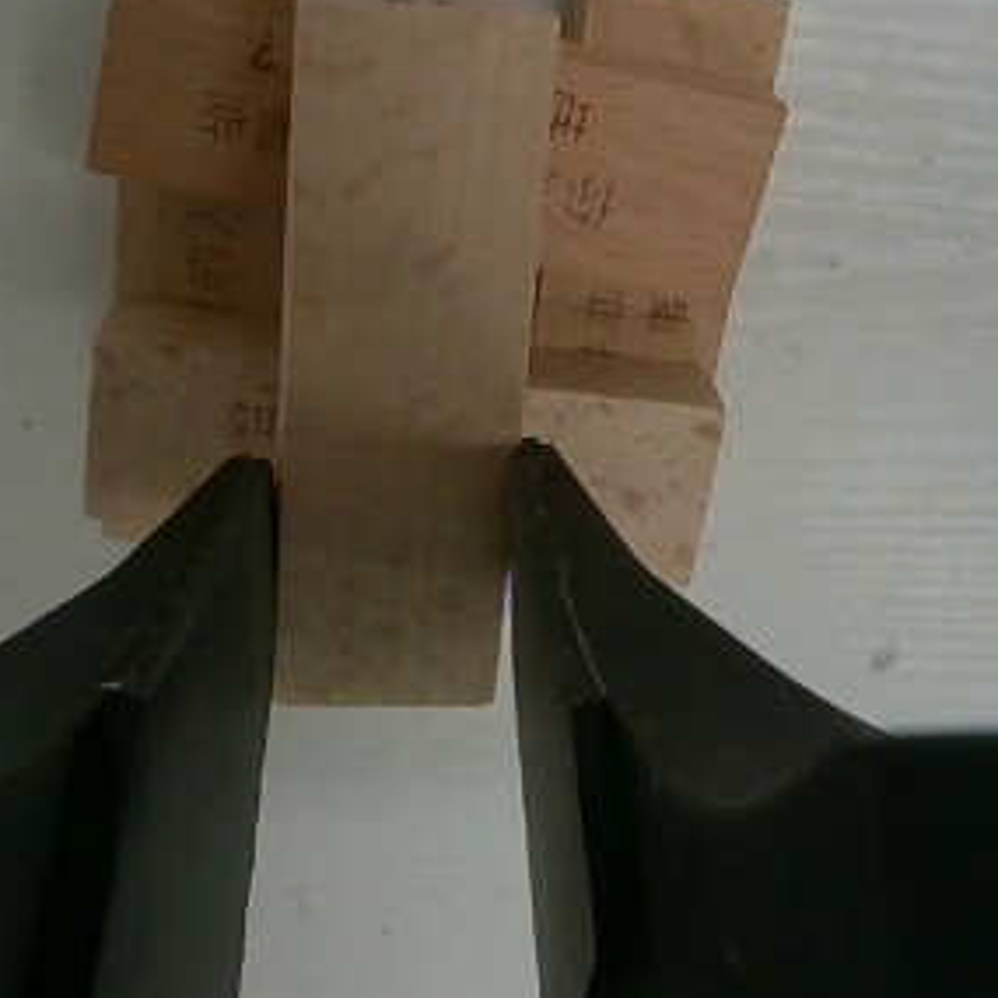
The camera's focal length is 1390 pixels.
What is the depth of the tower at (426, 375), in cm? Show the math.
True size ~ 7.4 cm
Endpoints: (414, 702), (440, 6)
Size in the image = sqrt((440 - 414)**2 + (702 - 6)**2) = 696 px
Distance = focal length * true size / size in the image = 1390 * 7.4 / 696 = 14.8 cm
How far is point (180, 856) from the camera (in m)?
0.09
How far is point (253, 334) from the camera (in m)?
0.17
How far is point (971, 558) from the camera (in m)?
0.20
